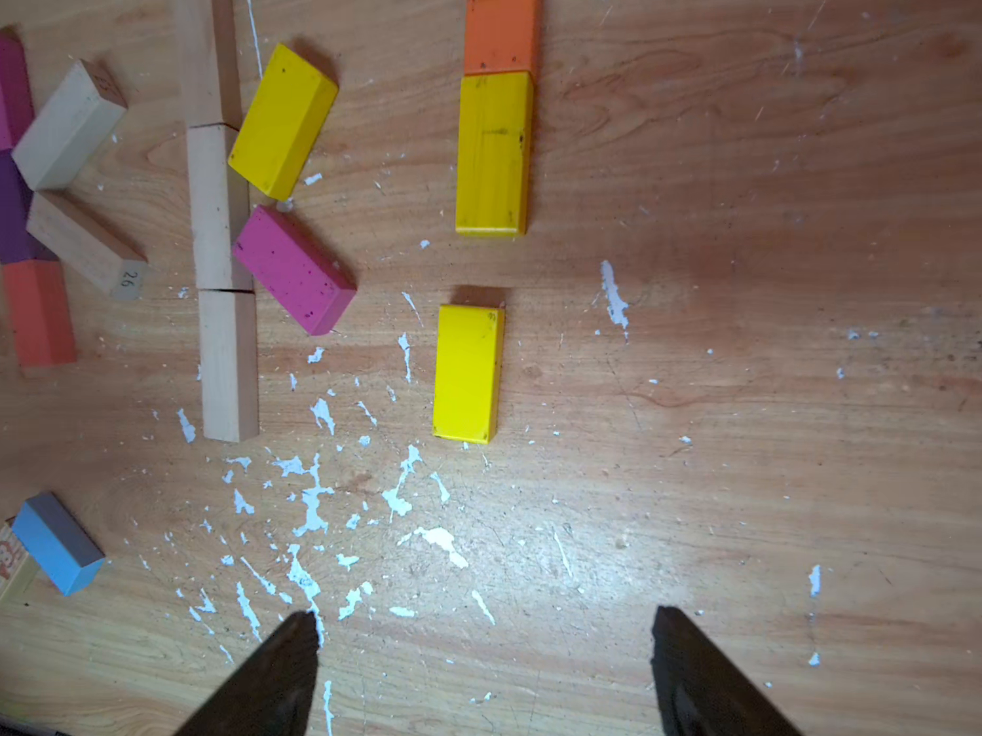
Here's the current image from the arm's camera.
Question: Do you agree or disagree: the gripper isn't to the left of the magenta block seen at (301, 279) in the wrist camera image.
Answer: agree

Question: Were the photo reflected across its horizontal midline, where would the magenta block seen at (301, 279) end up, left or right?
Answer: left

